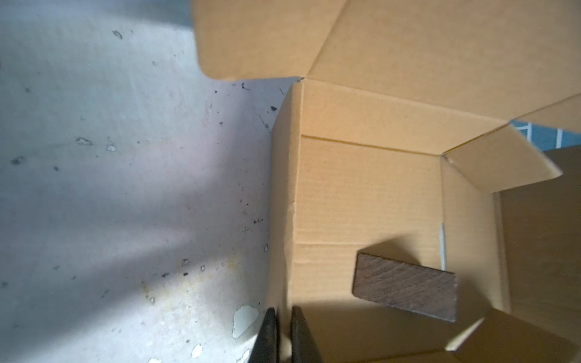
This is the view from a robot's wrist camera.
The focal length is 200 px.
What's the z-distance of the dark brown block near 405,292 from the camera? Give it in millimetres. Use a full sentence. The dark brown block near 405,292 appears at a camera distance of 156 mm.
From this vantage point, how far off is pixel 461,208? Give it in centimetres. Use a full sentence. In camera coordinates, pixel 461,208 has a depth of 19 cm.
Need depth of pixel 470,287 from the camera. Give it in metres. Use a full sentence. Looking through the camera, pixel 470,287 is about 0.19 m away.
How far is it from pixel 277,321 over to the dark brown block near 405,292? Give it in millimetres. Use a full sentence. A string stretched from pixel 277,321 to the dark brown block near 405,292 would measure 121 mm.
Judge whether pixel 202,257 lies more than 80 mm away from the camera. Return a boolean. True
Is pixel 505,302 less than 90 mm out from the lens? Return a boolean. False
